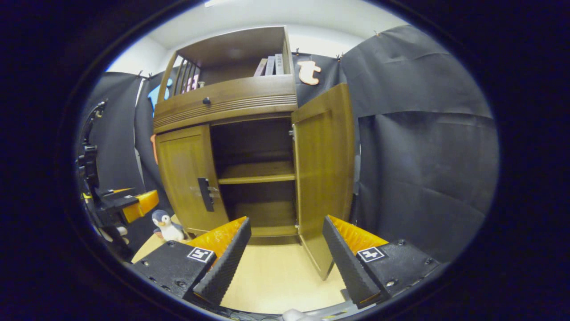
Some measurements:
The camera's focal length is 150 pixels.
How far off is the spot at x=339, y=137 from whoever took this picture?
17.2 cm
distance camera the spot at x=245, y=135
80.8 cm
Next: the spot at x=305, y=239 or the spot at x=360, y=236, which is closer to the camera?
The spot at x=360, y=236
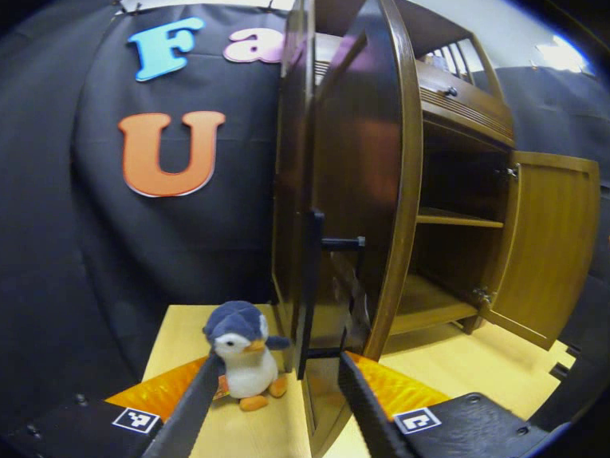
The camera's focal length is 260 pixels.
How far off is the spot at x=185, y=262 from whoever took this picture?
69.6 cm
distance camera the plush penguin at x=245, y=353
31.8 cm
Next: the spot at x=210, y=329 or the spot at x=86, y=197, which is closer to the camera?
The spot at x=210, y=329
